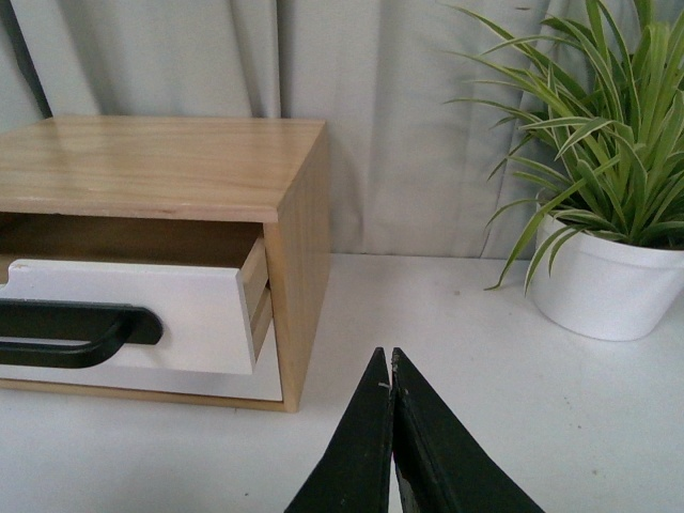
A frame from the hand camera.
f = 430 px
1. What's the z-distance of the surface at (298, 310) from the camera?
368mm.
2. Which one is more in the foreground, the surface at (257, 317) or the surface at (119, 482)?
The surface at (257, 317).
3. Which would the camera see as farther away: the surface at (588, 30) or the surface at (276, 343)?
The surface at (588, 30).
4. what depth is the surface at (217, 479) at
339mm.
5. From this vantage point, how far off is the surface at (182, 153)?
397mm.
